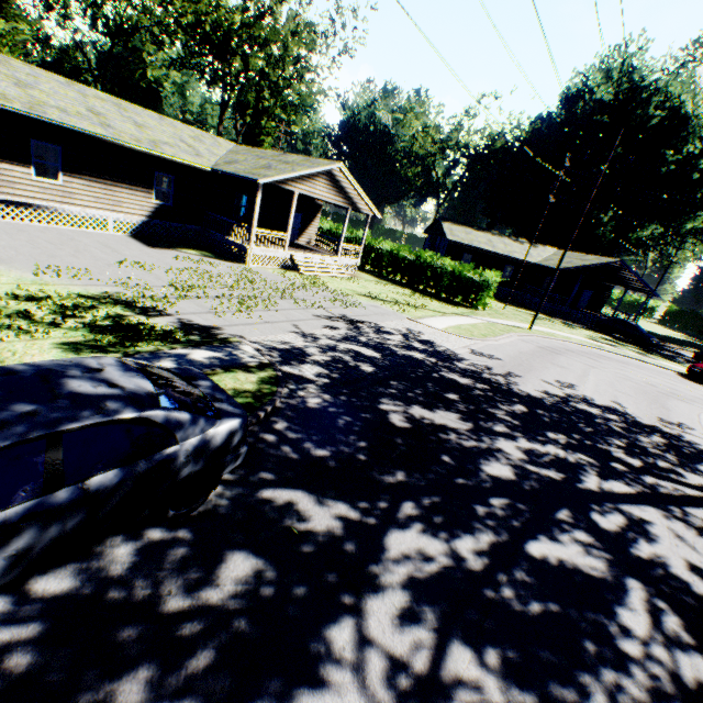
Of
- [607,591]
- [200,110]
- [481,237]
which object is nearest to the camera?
[607,591]

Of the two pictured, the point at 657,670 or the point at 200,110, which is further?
the point at 200,110

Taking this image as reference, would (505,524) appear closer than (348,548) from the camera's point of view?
No

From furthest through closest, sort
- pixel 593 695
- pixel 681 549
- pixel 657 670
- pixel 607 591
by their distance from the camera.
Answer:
pixel 681 549 > pixel 607 591 > pixel 657 670 > pixel 593 695

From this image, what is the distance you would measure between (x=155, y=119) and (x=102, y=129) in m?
6.37

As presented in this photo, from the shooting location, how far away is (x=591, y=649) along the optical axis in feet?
13.6

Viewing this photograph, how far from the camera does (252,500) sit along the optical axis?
4.91 m

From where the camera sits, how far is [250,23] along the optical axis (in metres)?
42.4

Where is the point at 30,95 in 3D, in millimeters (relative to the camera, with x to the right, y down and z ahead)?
(-13525, -10797, 14797)

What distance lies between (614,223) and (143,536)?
60387 mm

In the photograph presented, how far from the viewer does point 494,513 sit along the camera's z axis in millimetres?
5895

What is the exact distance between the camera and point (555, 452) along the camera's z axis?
852 cm

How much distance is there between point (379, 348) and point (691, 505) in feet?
28.3

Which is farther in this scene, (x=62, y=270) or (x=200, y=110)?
(x=200, y=110)

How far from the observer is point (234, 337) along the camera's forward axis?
9.77 m

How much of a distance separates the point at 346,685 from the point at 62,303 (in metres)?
10.4

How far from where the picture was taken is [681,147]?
143ft

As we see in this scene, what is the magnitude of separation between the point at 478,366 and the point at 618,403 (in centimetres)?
571

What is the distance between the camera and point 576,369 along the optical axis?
16891mm

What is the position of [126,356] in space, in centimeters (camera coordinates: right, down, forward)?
(-472, 10, 738)

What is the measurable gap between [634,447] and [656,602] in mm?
6231

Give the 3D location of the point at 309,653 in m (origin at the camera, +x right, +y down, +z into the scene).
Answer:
(-0.41, 2.91, 3.40)

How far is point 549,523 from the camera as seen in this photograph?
6.04 m
